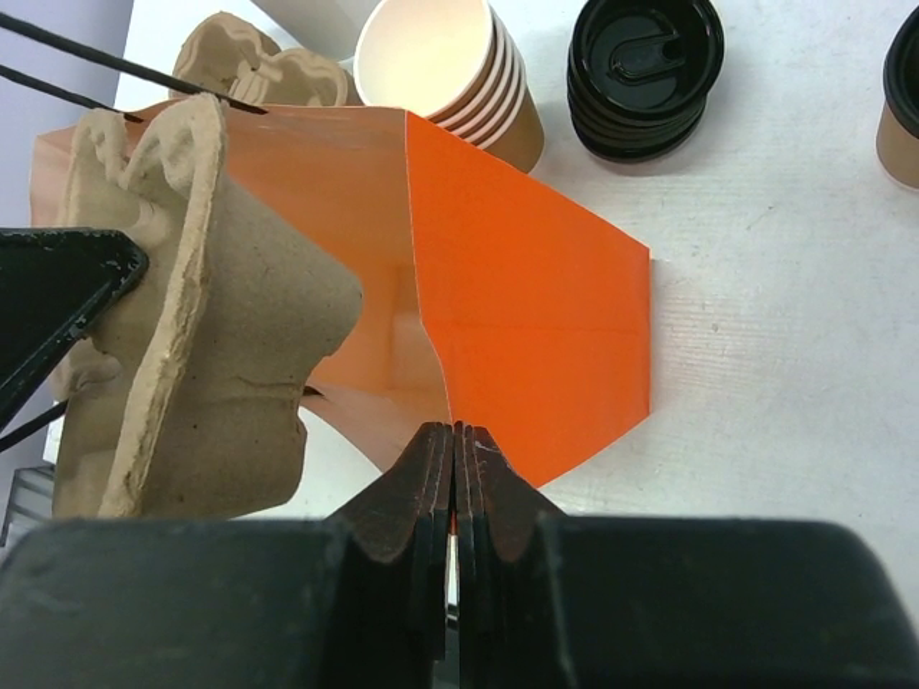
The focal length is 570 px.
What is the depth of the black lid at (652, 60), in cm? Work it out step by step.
Physical size ≈ 8.7 cm
Endpoints: (572, 60), (721, 60)
Apparent size = 721 − 572 = 149 px
Distance = focal length × physical size / apparent size = 570 × 8.7 / 149 = 33.3 cm
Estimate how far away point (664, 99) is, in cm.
34.7
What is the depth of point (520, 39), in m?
0.454
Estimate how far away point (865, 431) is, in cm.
32.0
